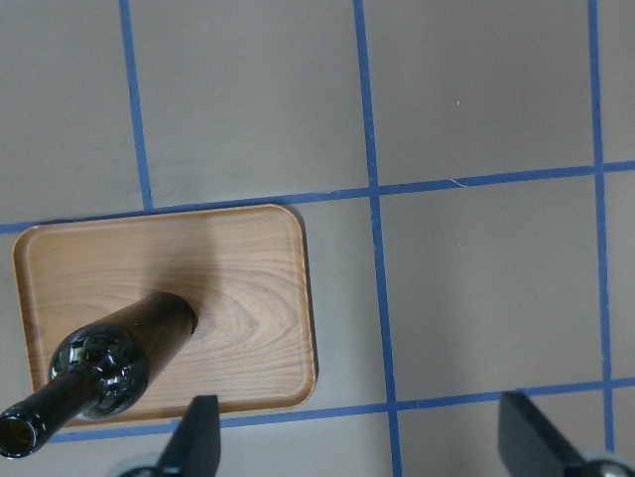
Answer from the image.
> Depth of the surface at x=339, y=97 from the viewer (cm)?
48.8
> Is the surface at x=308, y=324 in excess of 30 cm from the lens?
Yes.
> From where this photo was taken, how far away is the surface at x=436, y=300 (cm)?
50.9
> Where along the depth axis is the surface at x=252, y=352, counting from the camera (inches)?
20.1
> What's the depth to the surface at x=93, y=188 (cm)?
49.6
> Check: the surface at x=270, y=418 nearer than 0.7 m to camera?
Yes.
